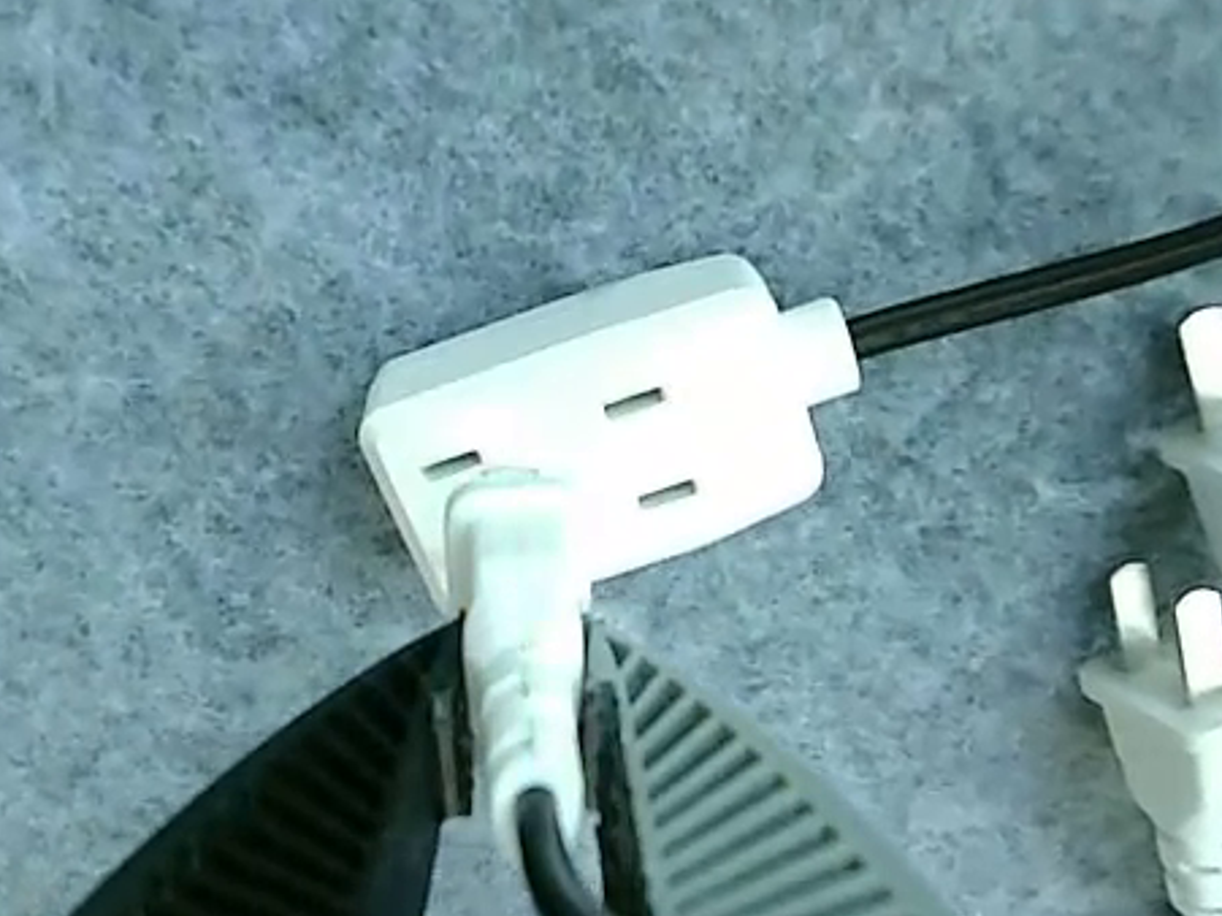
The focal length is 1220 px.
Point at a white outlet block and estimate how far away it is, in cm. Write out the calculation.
Position in the image: (616, 426)
Opposite edges: (573, 297), (661, 559)
Size in pixels = √((661 - 573)² + (559 - 297)²) = 276 px
True size ≈ 3.3 cm
Distance = focal length · true size / size in pixels = 1220 · 3.3 / 276 = 14.6 cm
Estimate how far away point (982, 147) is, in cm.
14.6
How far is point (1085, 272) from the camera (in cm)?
15.0
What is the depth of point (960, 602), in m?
0.172
